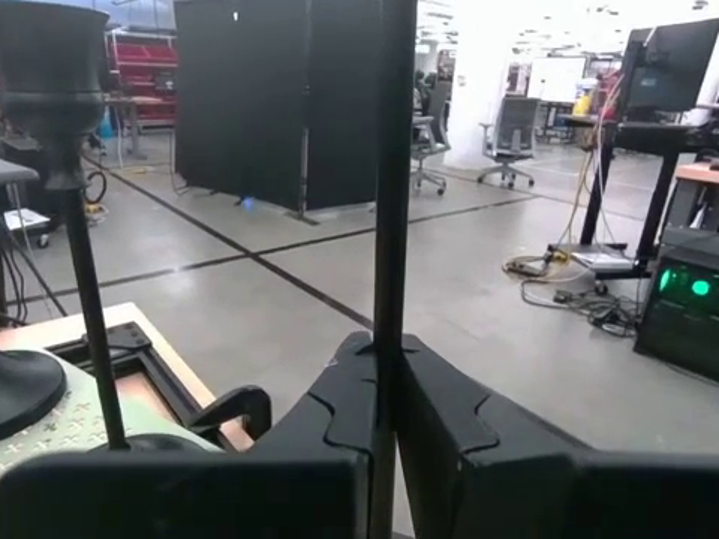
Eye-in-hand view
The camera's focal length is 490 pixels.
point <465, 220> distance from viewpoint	4.30m
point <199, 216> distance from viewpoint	3.96m
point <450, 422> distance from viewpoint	0.07m
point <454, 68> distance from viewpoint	5.59m
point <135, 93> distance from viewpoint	5.22m
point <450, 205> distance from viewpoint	4.75m
